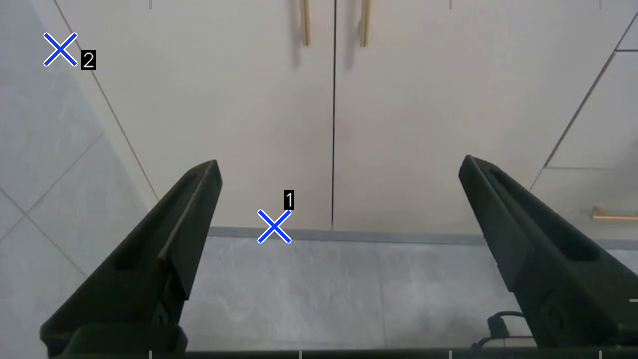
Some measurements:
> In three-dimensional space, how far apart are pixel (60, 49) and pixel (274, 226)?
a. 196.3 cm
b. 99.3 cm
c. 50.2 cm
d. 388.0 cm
c
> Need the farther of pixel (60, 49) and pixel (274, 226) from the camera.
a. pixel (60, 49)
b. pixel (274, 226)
b
